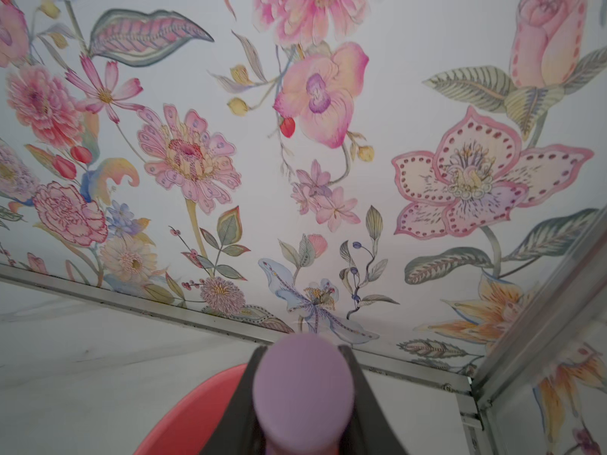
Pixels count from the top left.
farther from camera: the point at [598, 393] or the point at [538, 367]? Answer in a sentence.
Between the point at [598, 393] and the point at [538, 367], the object deeper in the scene is the point at [538, 367].
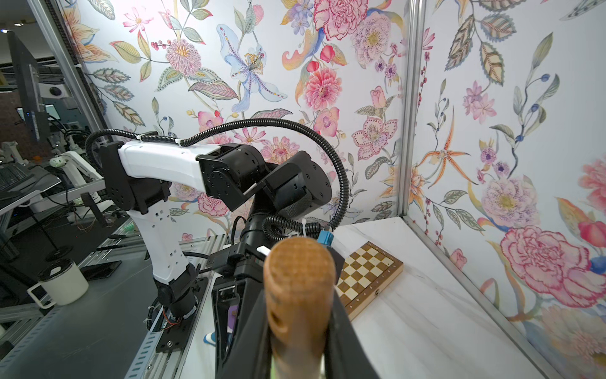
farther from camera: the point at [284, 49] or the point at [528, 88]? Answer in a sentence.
Between the point at [284, 49] and the point at [528, 88], the object deeper in the scene is the point at [284, 49].
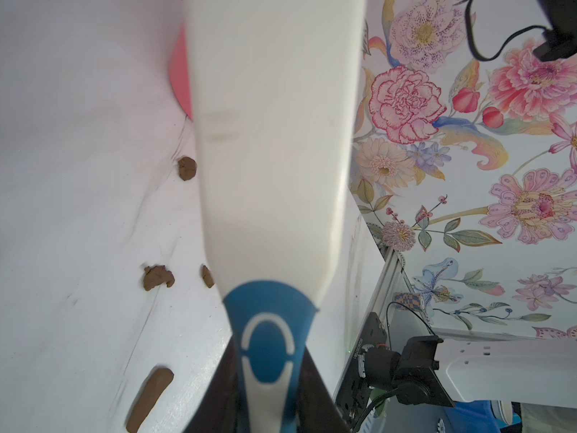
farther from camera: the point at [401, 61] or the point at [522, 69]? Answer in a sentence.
Between the point at [401, 61] and the point at [522, 69], the object deeper in the scene is the point at [401, 61].
